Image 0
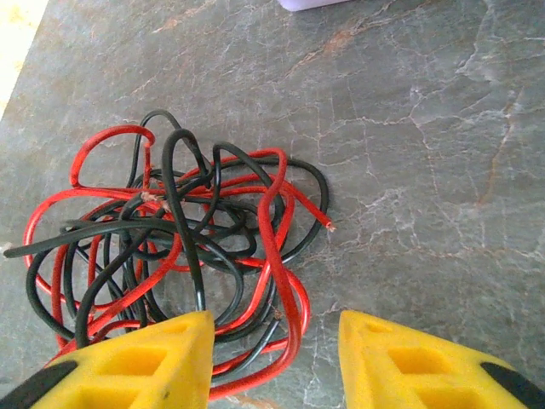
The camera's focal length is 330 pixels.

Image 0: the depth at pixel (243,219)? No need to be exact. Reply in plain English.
16 centimeters.
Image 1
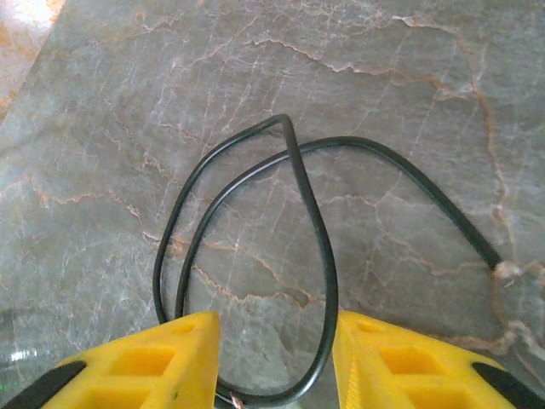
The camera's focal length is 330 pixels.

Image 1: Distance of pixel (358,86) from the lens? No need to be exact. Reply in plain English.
The depth is 12 centimeters.
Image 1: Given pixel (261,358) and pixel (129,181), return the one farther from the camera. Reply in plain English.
Looks like pixel (129,181).
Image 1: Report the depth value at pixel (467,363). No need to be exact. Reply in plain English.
I'd estimate 6 centimeters.
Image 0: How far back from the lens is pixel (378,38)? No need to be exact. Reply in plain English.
That's 15 centimeters.
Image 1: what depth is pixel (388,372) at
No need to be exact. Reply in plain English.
It's roughly 6 centimeters from the lens.
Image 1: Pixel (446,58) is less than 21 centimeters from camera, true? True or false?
true
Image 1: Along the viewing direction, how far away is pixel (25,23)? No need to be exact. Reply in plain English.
Looks like 40 centimeters.
